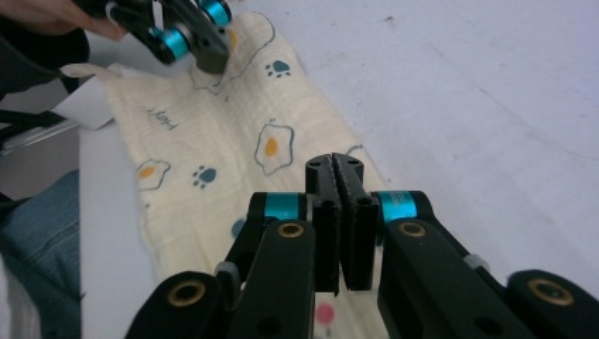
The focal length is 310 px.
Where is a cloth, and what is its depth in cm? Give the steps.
Location: (225, 133)
Opposite edges: (138, 182), (326, 99)
Span in the image = √((326 − 138)² + (182 − 99)²) = 206 px
True span ≈ 13.6 cm
Depth = focal length × true span / span in the image = 310 × 13.6 / 206 = 20.5 cm
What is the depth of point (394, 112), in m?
0.187
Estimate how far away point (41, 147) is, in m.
1.277
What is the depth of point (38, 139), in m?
1.310
